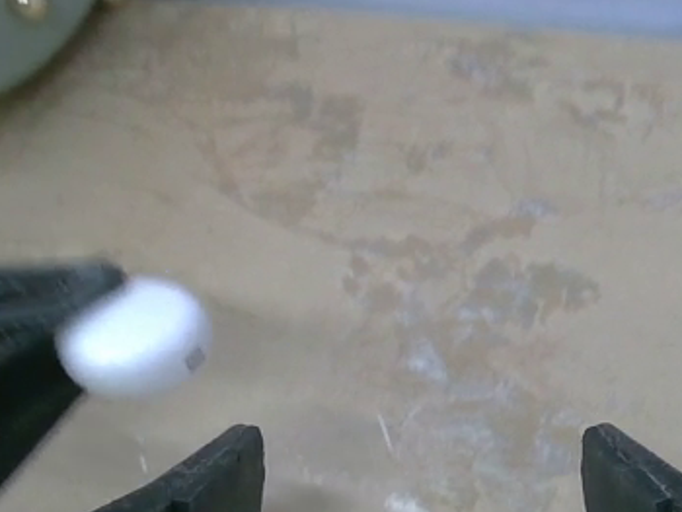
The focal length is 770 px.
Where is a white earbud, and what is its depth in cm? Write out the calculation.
Pixel: (139, 341)
Edge pixels: (78, 383), (198, 302)
Span in pixels = sqrt((198 - 78)**2 + (383 - 302)**2) = 145 px
Physical span ~ 4.5 cm
Distance = focal length * physical span / span in pixels = 770 * 4.5 / 145 = 23.9 cm
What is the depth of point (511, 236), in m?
0.39
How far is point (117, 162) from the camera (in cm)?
46.3
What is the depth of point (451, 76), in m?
0.46
